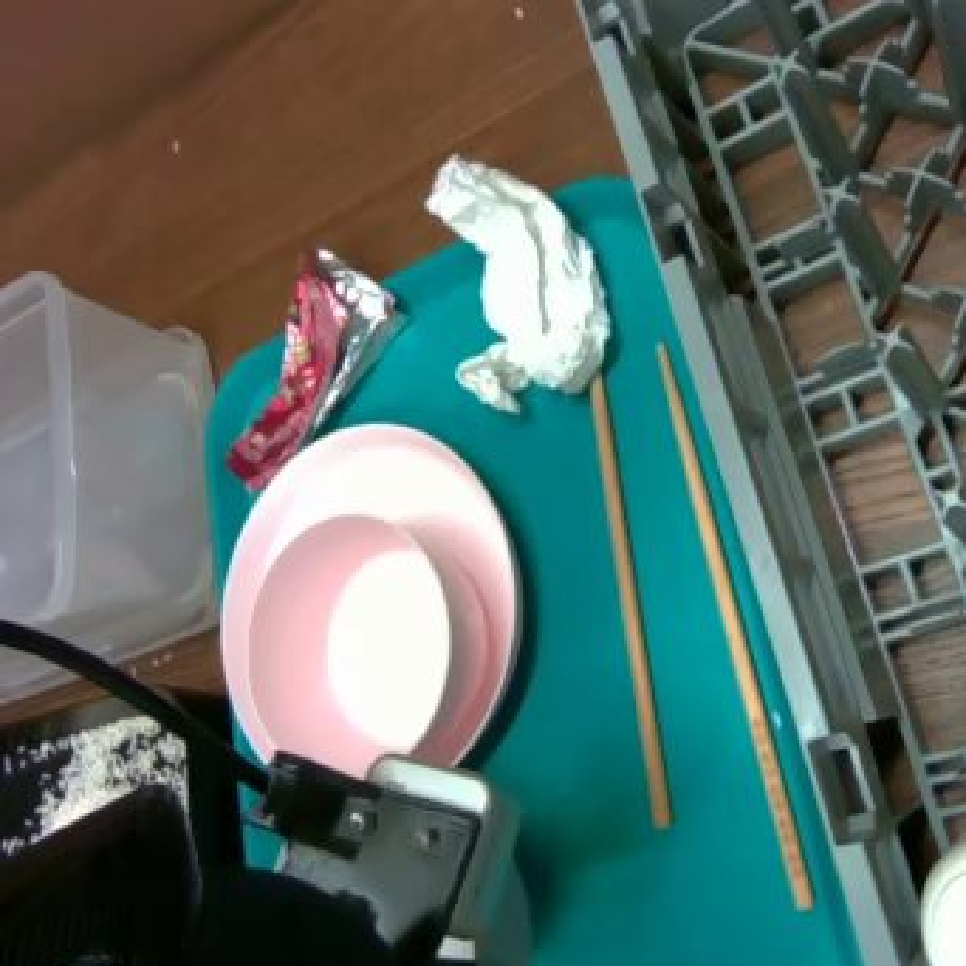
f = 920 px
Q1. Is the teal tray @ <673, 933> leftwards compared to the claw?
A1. no

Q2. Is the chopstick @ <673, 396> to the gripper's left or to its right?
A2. right

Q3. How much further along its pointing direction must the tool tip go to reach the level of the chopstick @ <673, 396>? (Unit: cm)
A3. 31.7

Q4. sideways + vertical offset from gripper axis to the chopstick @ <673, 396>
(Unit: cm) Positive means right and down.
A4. (1.9, 5.4)

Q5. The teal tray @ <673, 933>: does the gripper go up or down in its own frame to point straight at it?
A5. down

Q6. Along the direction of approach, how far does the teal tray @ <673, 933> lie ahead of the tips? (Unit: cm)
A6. 19.4

